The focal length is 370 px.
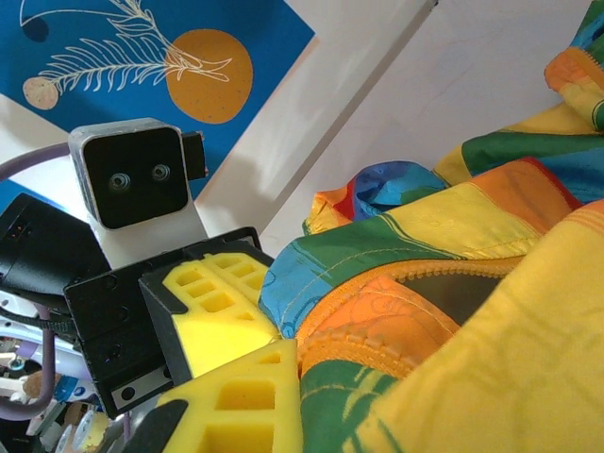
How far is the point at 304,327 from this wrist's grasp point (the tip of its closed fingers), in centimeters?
0.8

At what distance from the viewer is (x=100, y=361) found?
15.5 cm

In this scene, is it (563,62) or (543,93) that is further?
(543,93)

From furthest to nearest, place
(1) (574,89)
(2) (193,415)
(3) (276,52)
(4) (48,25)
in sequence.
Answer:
(3) (276,52), (4) (48,25), (1) (574,89), (2) (193,415)

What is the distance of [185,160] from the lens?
176 mm

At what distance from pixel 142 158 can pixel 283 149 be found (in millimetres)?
627

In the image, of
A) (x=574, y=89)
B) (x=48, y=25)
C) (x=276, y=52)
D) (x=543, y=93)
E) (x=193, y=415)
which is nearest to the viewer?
(x=193, y=415)

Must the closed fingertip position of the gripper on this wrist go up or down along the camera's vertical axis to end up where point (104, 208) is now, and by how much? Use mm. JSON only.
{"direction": "up", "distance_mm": 42}

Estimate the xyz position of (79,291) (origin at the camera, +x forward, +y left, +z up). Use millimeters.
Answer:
(149, 89, -26)

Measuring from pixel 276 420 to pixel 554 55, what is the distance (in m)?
0.505

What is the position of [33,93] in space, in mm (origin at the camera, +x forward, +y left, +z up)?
(595, 432, 215)

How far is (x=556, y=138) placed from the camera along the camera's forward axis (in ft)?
1.057

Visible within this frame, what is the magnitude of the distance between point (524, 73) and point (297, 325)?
18.50 inches

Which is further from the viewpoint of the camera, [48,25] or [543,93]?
[48,25]

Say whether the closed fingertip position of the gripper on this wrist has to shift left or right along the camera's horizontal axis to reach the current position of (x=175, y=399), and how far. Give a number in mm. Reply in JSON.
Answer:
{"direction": "left", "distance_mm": 23}

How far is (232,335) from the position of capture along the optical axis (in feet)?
0.380

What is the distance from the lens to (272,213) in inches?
32.37

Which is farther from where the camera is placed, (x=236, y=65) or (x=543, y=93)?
(x=236, y=65)

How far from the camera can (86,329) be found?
0.151 metres

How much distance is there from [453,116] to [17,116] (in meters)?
0.674

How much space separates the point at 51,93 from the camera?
603 mm

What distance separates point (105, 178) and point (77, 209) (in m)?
0.614

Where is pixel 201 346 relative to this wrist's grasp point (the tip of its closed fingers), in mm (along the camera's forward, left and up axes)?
(25, 33, -5)

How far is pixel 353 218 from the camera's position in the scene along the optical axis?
51.7cm

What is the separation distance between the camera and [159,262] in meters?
0.164

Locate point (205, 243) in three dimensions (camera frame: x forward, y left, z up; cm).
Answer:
(17.1, 4.4, -0.8)

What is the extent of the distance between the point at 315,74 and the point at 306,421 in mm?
753
